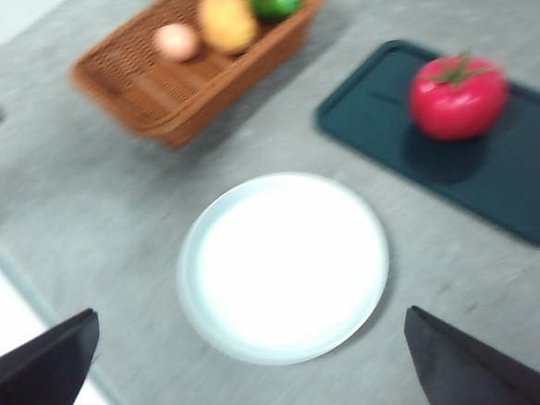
Query: Give the sideways, vertical and forward/back distances from the fingertips to the tomato at (460, 92).
A. 7.3in right, then 1.7in up, then 11.1in forward
B. 7.3in left, then 1.7in down, then 11.1in forward
C. 7.3in left, then 1.7in up, then 11.1in forward
D. 7.3in right, then 1.7in down, then 11.1in forward
Result: A
Query: What's the straight-line gap from fingertip to the white plate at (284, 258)?
A. 5.0in
B. 22.7in
C. 48.3in
D. 10.6in
Result: D
Query: Do we move right or left to line up with the dark tray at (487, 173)?
A. right
B. left
Result: A
Query: Project the fingertip-to-dark tray vector onto the approach axis: how long is it?
A. 5.5in
B. 2.8in
C. 10.9in
Result: C
